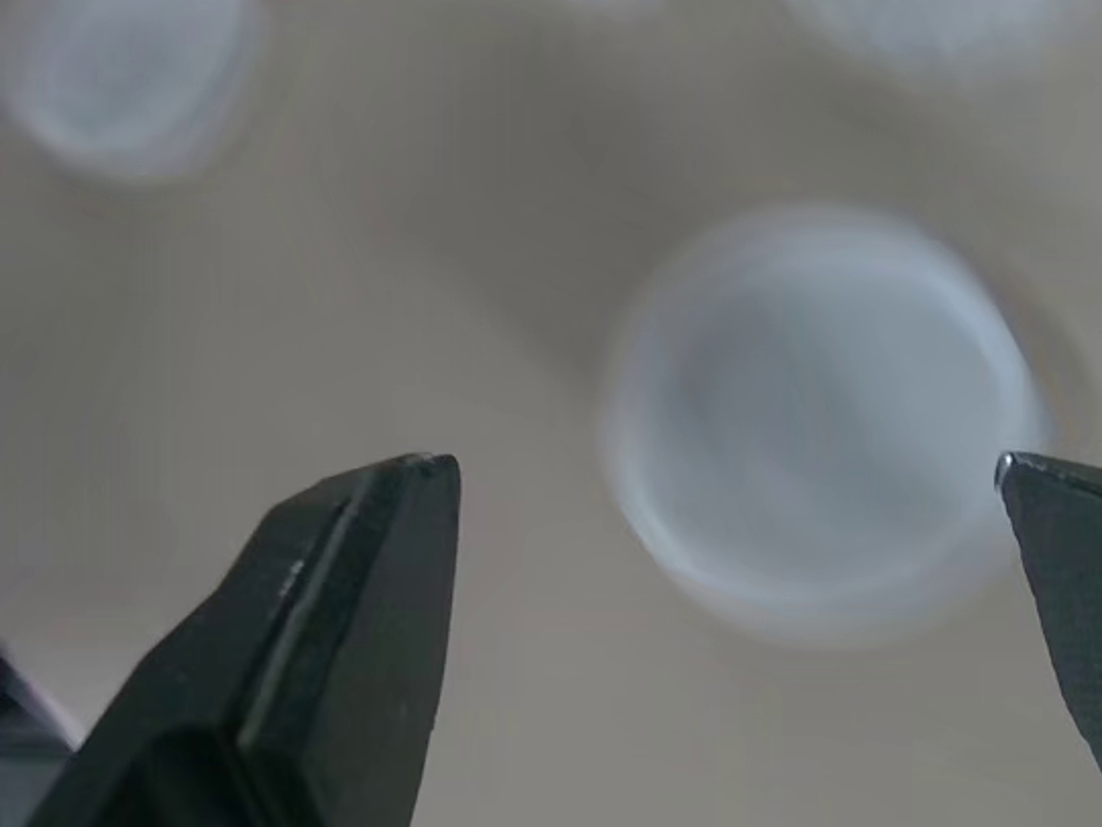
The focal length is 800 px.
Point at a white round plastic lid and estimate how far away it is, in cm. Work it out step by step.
Location: (821, 381)
Edges: (768, 634), (877, 217)
Span in pixels = sqrt((877 - 768)^2 + (634 - 217)^2) = 431 px
Physical span ≈ 7.1 cm
Distance from the camera = focal length * physical span / span in pixels = 800 * 7.1 / 431 = 13.2 cm
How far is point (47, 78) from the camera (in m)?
0.210
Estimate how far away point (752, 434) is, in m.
0.129
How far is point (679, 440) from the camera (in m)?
0.132
